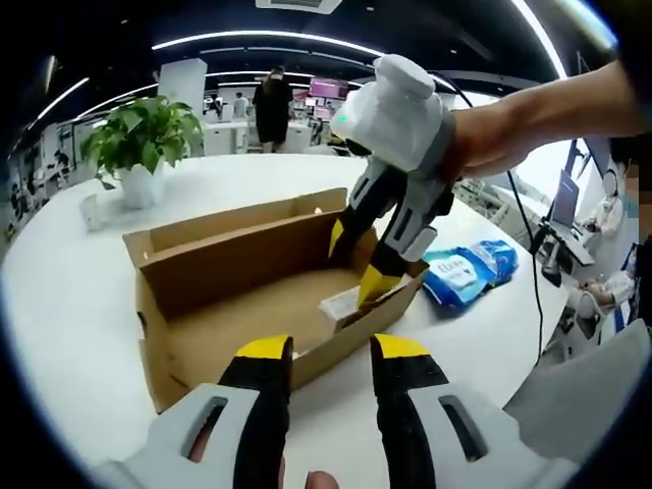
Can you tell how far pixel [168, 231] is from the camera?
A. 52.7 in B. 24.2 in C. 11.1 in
C
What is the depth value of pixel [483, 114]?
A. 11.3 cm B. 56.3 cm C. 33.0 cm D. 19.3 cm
A
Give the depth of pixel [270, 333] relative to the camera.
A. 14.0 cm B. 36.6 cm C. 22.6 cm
C
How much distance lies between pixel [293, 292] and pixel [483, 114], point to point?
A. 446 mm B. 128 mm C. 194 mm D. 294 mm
D
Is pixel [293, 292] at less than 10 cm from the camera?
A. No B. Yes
A
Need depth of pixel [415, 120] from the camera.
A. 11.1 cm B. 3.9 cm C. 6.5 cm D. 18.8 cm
A
